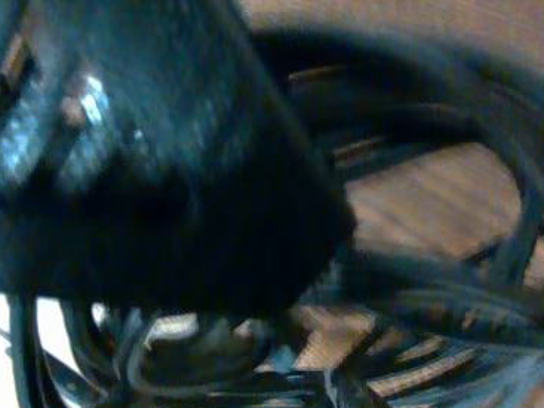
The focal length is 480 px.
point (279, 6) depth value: 168 mm
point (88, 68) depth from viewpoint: 36 mm
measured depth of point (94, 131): 39 mm
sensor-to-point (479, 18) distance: 143 mm
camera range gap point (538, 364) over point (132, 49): 94 mm
